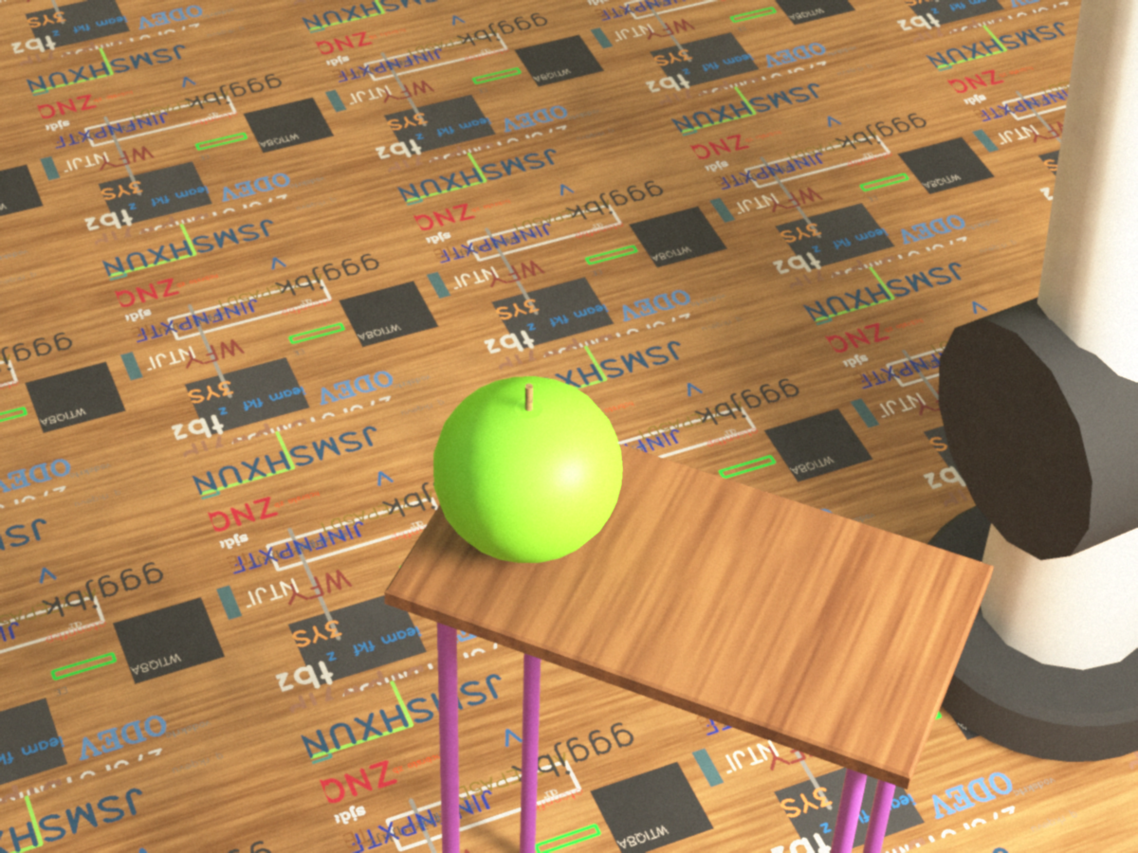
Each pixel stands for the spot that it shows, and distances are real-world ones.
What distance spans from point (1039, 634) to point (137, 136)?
0.606 metres

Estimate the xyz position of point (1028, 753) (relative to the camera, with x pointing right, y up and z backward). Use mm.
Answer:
(206, -147, -1037)

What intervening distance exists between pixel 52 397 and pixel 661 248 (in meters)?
0.338

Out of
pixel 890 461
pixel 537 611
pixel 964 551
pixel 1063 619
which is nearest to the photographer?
pixel 537 611

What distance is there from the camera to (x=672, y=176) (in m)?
1.315

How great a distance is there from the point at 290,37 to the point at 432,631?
18.39 inches

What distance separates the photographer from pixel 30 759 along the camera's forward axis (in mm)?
1027

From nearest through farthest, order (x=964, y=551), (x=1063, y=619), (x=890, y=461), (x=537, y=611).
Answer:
(x=537, y=611)
(x=1063, y=619)
(x=964, y=551)
(x=890, y=461)

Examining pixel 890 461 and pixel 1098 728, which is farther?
pixel 890 461

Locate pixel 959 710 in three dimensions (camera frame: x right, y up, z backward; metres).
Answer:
(0.177, -0.129, -1.046)

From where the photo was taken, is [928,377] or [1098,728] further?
[928,377]

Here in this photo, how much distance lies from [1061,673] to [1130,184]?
10.57 inches

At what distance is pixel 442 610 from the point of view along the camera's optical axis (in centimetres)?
75.1

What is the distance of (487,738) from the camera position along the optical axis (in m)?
1.041

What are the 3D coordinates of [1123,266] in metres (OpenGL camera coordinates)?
(0.210, 0.061, -0.877)

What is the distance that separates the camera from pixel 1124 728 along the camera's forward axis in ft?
3.354

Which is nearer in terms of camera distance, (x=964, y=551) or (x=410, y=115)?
(x=964, y=551)

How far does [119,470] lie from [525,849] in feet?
1.002

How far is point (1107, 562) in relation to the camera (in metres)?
0.981

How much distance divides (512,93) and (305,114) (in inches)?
4.81

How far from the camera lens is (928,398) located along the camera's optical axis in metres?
1.198

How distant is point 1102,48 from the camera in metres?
0.833

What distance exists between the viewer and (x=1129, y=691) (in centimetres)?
102.6
